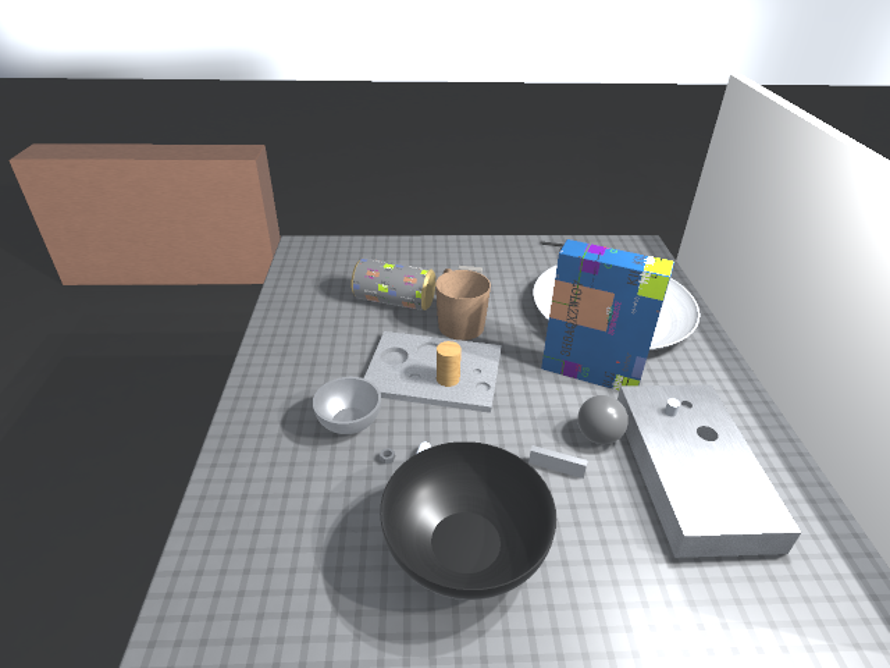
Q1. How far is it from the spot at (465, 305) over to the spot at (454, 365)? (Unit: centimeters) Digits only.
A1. 11

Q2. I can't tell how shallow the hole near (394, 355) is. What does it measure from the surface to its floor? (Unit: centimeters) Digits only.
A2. 1

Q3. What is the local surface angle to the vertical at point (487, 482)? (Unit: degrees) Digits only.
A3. 50

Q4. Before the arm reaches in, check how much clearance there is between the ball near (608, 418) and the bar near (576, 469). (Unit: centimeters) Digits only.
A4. 4

